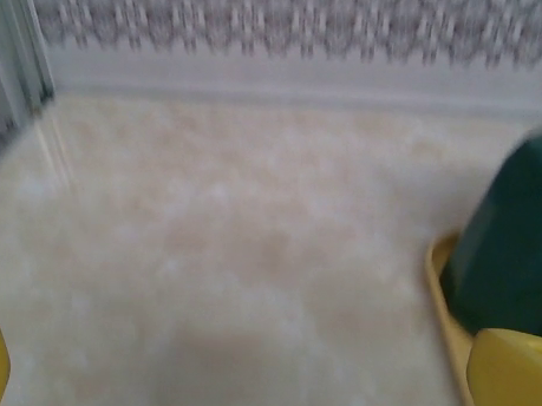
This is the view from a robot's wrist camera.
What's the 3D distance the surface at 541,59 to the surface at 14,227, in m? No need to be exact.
Roughly 0.49 m.
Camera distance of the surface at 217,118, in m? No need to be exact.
Roughly 0.44 m.
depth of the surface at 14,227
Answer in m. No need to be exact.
Roughly 0.33 m.
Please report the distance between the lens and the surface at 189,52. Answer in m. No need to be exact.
Roughly 0.48 m.
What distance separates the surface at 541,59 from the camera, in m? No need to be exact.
Roughly 0.46 m.
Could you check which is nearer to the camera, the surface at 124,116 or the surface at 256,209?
The surface at 256,209.
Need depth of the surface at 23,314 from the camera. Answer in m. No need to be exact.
Roughly 0.27 m.
